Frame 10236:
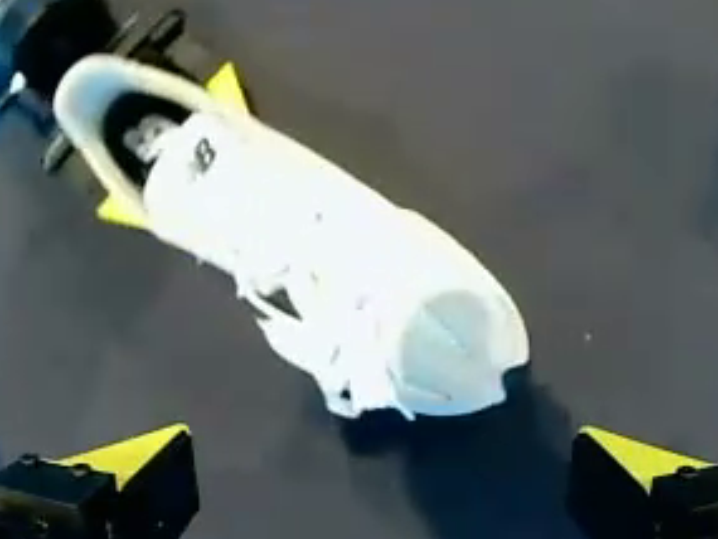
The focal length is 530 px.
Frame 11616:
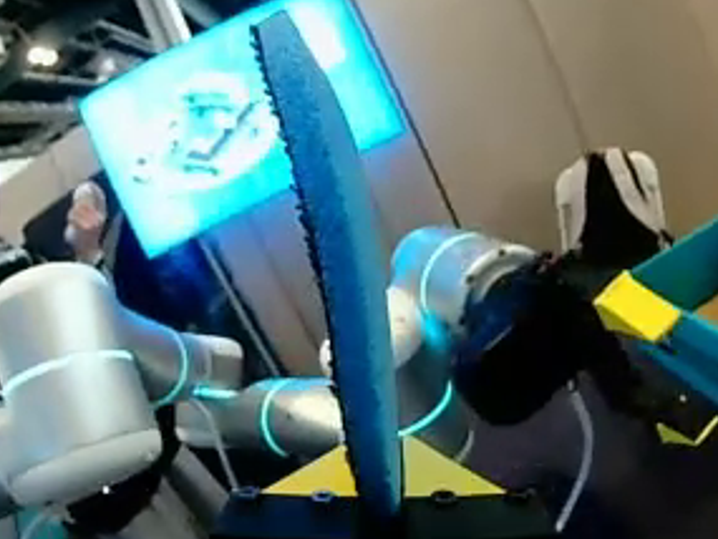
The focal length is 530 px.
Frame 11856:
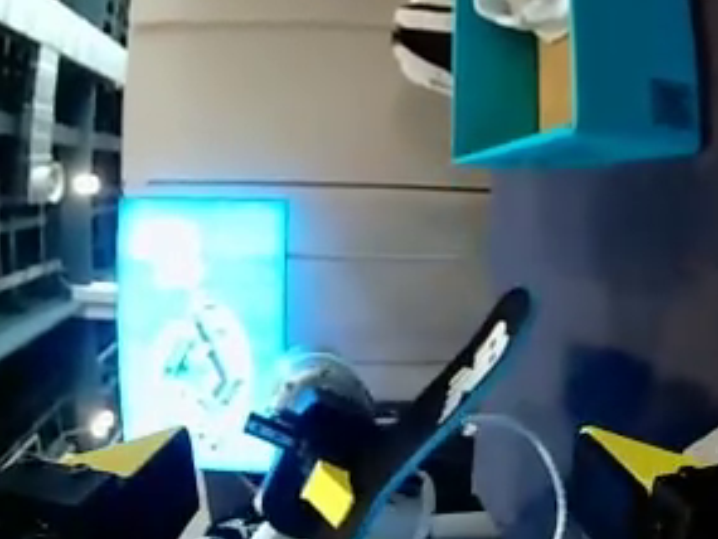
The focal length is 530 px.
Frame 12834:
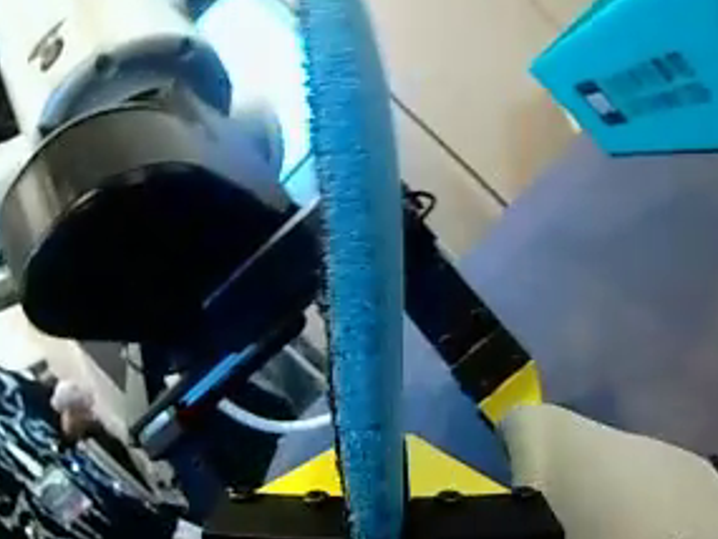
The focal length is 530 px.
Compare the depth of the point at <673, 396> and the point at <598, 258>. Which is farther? the point at <598, 258>
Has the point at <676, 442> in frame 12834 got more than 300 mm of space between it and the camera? nope
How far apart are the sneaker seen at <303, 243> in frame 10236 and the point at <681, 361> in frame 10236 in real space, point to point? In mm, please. 255 mm
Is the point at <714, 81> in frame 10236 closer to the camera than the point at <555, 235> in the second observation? yep
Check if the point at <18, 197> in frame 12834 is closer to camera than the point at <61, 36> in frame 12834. yep
